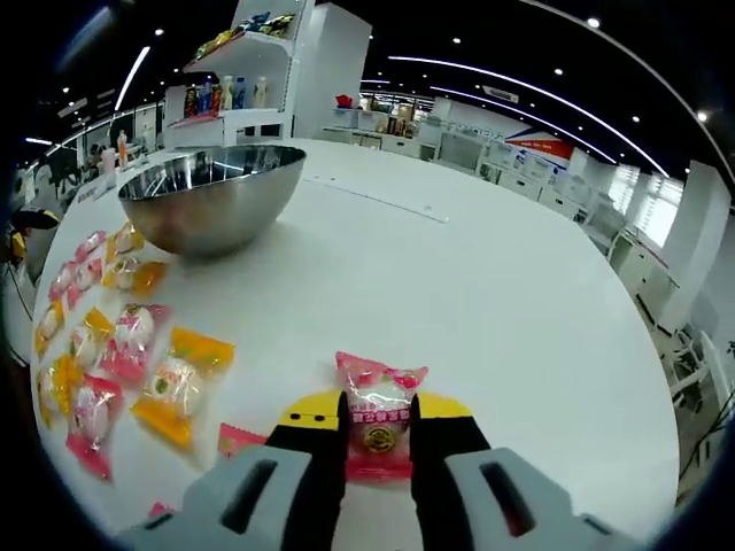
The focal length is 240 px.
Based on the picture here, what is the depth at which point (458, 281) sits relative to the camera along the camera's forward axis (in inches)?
9.29

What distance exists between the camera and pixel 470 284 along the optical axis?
23.6 cm

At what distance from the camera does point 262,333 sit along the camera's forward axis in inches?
5.87

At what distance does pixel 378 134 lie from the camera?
2151 millimetres

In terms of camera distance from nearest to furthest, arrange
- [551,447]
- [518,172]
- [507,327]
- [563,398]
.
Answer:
[551,447] < [563,398] < [507,327] < [518,172]

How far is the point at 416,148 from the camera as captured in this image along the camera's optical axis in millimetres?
2045

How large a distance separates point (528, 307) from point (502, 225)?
0.244 meters

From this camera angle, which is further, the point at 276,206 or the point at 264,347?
the point at 276,206

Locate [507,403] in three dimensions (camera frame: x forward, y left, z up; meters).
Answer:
(0.131, -0.087, -0.086)

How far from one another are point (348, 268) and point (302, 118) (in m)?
2.680

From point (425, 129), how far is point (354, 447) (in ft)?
7.655

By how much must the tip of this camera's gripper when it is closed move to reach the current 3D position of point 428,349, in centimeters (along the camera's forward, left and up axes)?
(3.6, -2.4, 0.4)

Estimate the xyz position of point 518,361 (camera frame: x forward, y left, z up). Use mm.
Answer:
(162, -112, -67)

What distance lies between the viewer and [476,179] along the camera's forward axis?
775 millimetres

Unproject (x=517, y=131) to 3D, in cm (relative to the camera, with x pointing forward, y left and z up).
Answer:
(492.1, -379.0, 396.6)

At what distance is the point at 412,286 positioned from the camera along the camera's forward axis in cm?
21.8

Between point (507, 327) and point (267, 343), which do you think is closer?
point (267, 343)

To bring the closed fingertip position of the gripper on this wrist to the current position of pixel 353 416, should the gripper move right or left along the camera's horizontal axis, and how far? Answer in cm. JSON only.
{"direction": "left", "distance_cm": 2.2}

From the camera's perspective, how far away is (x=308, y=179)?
0.436 m

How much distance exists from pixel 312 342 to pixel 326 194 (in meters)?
0.293

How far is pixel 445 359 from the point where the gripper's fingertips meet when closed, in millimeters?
46

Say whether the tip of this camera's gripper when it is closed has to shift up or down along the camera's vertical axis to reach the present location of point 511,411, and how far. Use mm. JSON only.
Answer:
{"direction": "down", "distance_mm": 35}

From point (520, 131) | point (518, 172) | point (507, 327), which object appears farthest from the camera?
point (520, 131)

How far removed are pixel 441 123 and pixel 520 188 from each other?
91.2 cm

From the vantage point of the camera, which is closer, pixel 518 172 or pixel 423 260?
pixel 423 260

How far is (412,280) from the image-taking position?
0.741 feet

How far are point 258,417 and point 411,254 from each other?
0.216 metres
